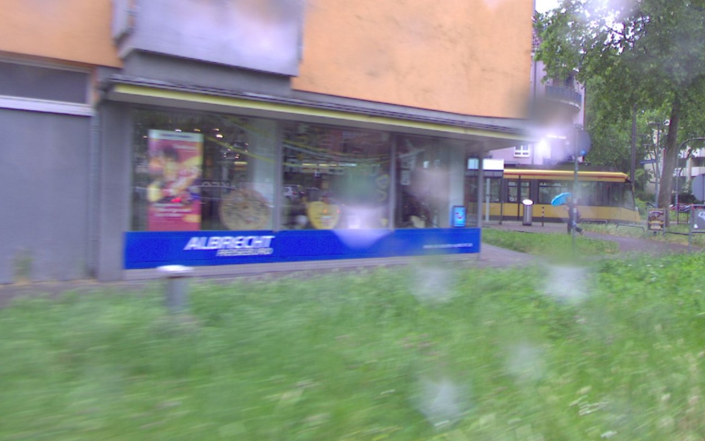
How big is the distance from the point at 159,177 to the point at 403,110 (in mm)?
4832

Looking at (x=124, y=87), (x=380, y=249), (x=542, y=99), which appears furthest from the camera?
(x=542, y=99)

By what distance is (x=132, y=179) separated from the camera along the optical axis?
407 inches

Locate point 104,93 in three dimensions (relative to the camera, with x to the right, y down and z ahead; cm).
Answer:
(-352, -175, 877)

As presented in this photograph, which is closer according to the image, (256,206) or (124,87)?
(124,87)

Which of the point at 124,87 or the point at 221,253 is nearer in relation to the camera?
the point at 124,87

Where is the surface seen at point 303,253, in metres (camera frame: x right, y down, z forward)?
(-0.85, 0.56, 10.60)

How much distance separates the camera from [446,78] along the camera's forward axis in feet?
40.3

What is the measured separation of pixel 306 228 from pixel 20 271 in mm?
5172

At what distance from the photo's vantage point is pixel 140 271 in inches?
365

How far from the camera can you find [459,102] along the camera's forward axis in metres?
12.5

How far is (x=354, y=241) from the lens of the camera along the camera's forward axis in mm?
11087

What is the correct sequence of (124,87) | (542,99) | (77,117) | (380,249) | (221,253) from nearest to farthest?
(124,87) → (77,117) → (221,253) → (380,249) → (542,99)

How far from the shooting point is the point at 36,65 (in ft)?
29.3

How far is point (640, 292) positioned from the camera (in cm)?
675

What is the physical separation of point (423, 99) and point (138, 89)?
580 centimetres

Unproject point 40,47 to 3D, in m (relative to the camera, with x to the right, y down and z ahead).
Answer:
(-4.30, -2.32, 8.60)

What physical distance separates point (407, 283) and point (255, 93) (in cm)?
409

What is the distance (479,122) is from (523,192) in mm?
19700

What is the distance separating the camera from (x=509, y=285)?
6510 millimetres

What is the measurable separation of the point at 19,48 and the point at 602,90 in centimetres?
2025

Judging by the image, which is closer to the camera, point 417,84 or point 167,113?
point 167,113

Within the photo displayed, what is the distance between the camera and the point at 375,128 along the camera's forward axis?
1120cm
